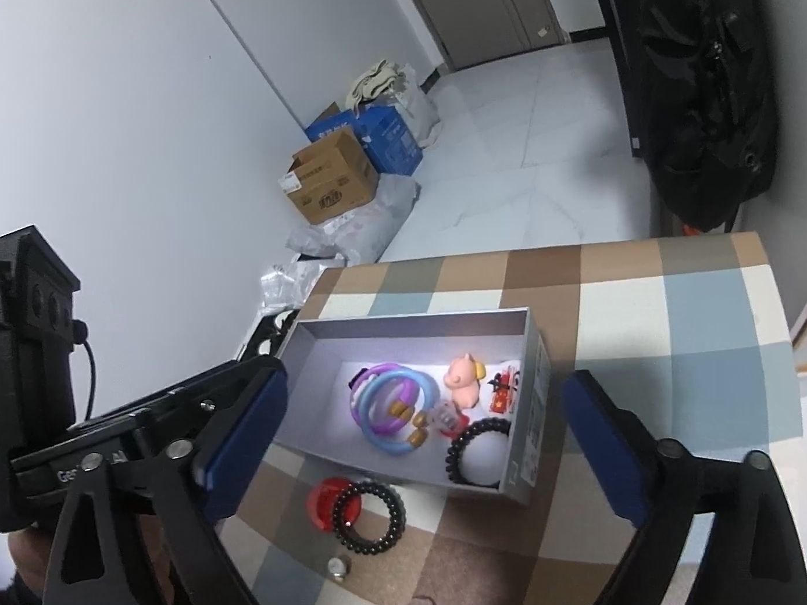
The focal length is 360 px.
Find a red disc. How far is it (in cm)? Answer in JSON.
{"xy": [321, 498], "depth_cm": 21.2}
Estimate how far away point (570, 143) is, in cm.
111.4
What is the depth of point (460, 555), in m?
0.158
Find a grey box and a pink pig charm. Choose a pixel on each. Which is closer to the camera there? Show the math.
Grey box: at (321, 354), depth ≈ 28.7 cm
Pink pig charm: at (463, 375), depth ≈ 22.5 cm
Compare the depths: 22.5 < 28.7
Answer: pink pig charm
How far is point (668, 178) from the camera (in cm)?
36.5
